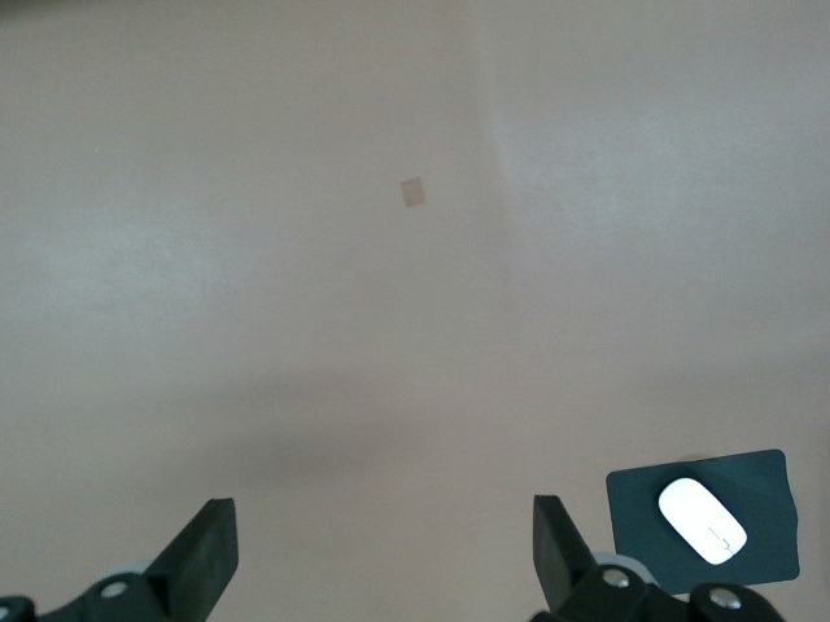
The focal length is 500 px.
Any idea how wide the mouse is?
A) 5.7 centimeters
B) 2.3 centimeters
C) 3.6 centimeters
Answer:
A)
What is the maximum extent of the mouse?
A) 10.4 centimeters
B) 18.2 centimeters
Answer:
A)
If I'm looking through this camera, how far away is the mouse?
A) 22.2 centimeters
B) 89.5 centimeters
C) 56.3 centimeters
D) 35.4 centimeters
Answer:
C)
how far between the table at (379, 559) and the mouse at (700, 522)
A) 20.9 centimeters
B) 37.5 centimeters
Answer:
B)
